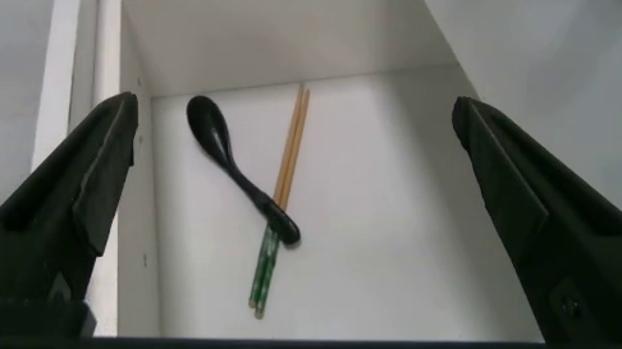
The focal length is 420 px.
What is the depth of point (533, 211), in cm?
8.9
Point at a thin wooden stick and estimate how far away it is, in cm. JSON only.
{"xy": [296, 114], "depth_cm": 44.8}
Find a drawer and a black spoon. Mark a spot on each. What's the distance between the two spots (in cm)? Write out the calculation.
Drawer: pixel (394, 272), depth ≈ 36.3 cm
Black spoon: pixel (207, 123), depth ≈ 41.7 cm
Difference in the image plane ≈ 21.4 cm
Depth difference = 41.7 − 36.3 = 5.4 cm
Total distance = √(difference in the image plane² + depth difference²) = √(21.4² + 5.4²) = 22.1 cm
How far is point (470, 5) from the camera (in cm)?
25.3
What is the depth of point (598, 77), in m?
0.177
